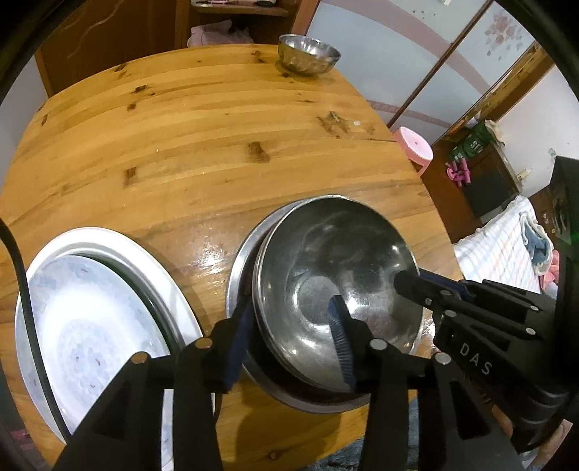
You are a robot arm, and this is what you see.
Quick one: depth of the shiny steel bowl at x=337, y=268 in cm? Just the number. 17.0
Along the viewing direction, how far away is the larger steel bowl at x=250, y=366 in cm? Just the number. 11.3
Check whether the distance from the camera to the round wooden table at x=203, y=145 is below 10 centimetres. nope
What depth does the camera see the small steel bowl at x=308, y=54 at in cm? Just the number. 24.6
